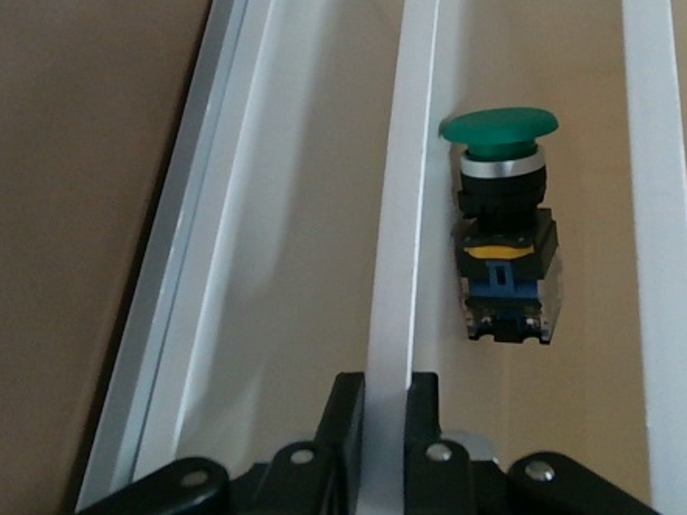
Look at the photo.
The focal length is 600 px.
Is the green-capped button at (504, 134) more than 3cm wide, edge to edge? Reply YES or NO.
NO
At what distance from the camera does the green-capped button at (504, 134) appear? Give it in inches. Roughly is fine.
7in
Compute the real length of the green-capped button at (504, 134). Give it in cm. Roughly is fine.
3cm
